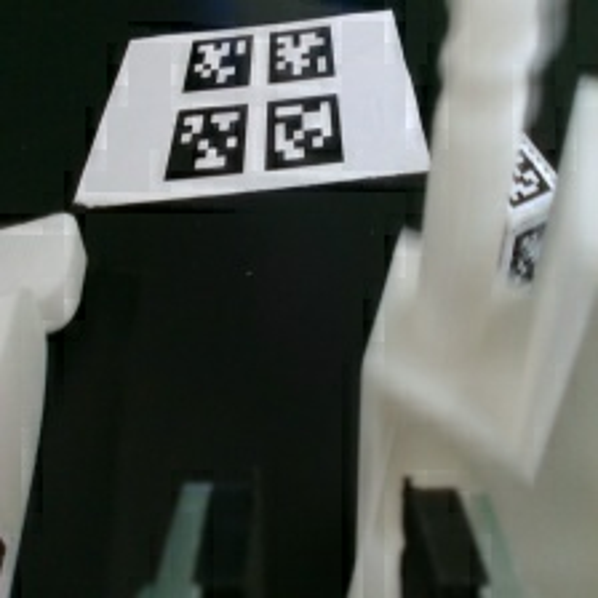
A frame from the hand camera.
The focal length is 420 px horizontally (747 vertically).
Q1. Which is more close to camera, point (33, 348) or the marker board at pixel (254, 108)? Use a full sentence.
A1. Between point (33, 348) and the marker board at pixel (254, 108), the one closer to the camera is point (33, 348).

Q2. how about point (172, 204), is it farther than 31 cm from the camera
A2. no

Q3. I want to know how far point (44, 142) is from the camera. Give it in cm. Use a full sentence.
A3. The camera is separated from point (44, 142) by 29 cm.

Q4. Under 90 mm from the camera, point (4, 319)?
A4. no

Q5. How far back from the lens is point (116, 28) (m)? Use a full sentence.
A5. The depth of point (116, 28) is 0.36 m.

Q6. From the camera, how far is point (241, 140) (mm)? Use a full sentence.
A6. From the lens, point (241, 140) is about 273 mm away.

